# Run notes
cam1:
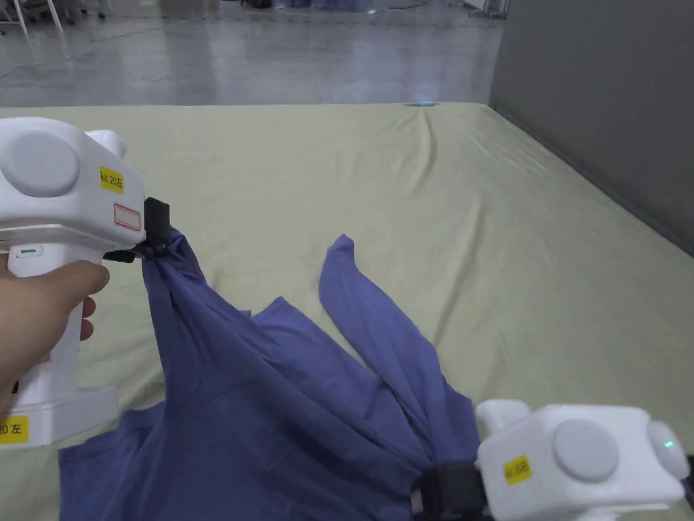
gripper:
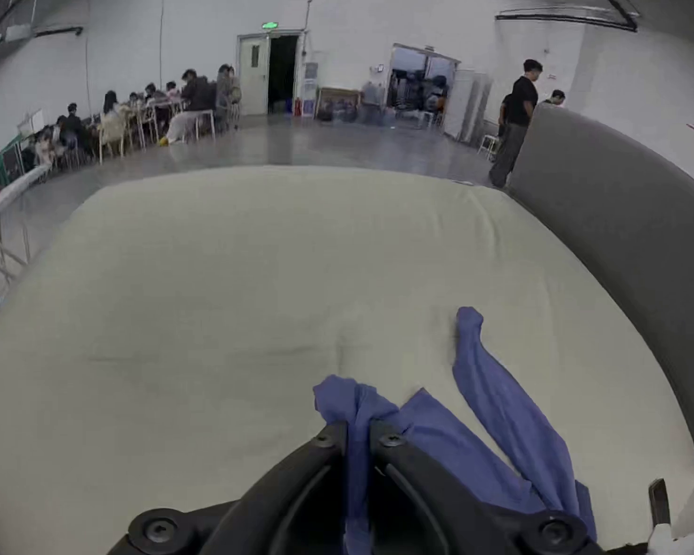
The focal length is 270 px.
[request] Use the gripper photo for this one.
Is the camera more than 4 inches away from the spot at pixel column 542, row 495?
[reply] Yes.
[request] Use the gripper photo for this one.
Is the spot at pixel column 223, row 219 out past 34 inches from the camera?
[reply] No.
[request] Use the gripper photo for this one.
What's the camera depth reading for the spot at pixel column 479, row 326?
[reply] 16.9 inches.
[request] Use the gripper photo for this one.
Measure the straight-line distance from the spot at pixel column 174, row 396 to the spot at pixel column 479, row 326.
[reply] 19.7 inches.
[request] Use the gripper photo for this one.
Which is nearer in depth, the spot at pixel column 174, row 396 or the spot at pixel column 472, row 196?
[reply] The spot at pixel column 174, row 396.
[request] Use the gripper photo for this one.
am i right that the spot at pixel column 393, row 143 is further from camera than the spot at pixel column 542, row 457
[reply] Yes.
